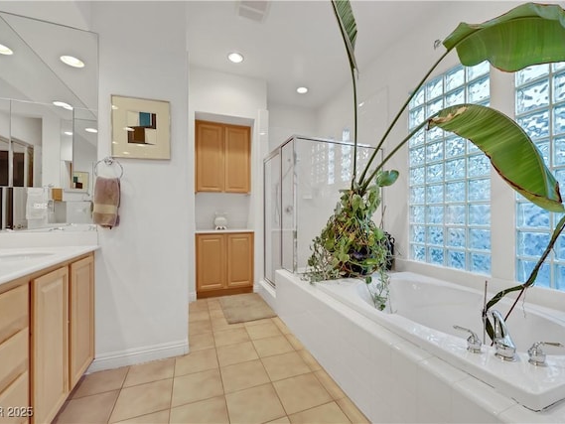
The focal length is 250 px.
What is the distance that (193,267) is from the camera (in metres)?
3.08

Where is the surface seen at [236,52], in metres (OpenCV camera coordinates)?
(-0.48, -1.72, 2.75)

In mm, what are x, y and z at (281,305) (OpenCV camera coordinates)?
(0, 914, 2474)

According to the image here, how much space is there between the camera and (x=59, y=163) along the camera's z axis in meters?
1.77

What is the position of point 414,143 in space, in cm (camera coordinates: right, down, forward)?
(125, -64, 231)

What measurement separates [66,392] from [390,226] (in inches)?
105

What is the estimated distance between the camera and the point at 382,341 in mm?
1136

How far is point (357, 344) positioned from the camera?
4.28 ft

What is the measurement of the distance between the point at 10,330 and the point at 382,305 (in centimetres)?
191

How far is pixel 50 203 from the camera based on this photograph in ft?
5.70

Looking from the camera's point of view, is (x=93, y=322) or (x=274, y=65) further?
(x=274, y=65)

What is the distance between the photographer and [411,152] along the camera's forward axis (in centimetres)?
234

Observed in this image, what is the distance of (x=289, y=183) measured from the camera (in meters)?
2.75

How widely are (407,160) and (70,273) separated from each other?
8.71 feet

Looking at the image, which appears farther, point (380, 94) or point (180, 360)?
point (380, 94)

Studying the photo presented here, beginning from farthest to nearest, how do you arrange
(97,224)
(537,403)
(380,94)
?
(380,94) > (97,224) > (537,403)

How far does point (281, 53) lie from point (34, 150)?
2.31 meters

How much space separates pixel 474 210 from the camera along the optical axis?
5.95ft

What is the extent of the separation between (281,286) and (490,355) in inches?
69.1

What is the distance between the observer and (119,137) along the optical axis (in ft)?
5.99

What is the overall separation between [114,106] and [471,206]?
8.78 ft

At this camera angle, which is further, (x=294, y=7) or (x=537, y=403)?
(x=294, y=7)

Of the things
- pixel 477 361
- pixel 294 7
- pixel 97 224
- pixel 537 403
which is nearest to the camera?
pixel 537 403
